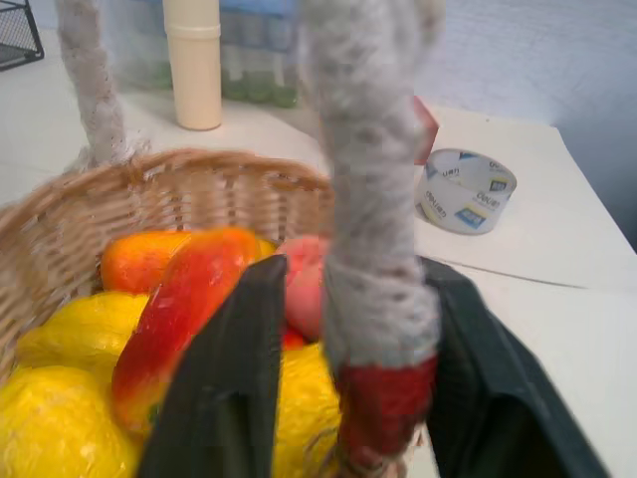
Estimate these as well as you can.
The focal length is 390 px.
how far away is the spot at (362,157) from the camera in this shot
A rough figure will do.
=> about 6 centimeters
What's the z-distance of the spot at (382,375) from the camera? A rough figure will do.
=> about 6 centimeters
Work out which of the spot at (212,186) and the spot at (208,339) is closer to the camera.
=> the spot at (208,339)
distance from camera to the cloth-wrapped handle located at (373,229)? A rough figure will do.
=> about 6 centimeters
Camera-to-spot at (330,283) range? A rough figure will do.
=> about 7 centimeters
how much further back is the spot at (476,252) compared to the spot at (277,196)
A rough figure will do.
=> about 9 centimeters
